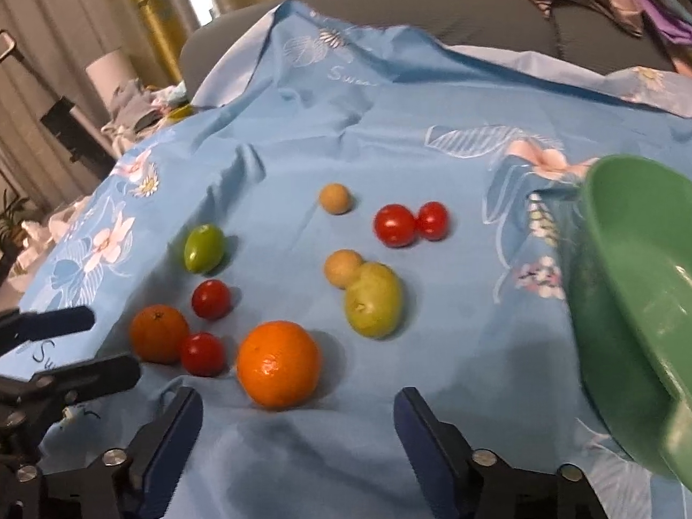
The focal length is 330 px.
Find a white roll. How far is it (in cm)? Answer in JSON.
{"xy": [112, 71], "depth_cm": 79.6}
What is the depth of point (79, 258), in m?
0.354
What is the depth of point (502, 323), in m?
0.158
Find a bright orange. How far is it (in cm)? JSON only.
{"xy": [278, 363], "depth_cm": 15.6}
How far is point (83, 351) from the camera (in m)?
0.248
